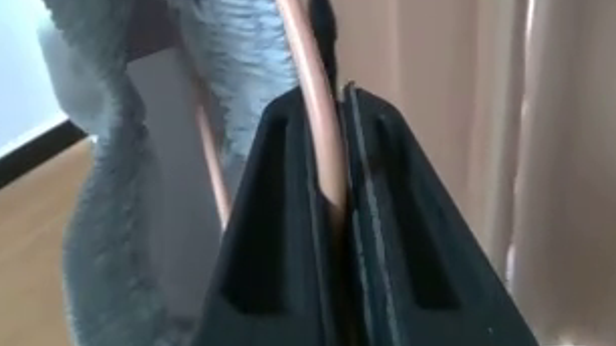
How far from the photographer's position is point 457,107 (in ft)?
3.146

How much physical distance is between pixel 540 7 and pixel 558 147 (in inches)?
8.37

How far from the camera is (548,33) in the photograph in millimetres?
784

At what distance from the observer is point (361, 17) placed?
1.010m

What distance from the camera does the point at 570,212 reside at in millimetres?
959

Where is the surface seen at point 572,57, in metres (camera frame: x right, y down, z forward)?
(0.318, -0.140, 0.790)

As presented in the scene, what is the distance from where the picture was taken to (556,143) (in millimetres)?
889

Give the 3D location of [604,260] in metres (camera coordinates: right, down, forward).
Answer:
(0.434, 0.127, 0.979)

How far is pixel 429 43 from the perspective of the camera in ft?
2.962

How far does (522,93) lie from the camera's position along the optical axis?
2.845ft

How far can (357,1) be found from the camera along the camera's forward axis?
0.994 metres

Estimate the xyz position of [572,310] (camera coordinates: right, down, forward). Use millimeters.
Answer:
(431, 223, 1093)

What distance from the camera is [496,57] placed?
0.860 m
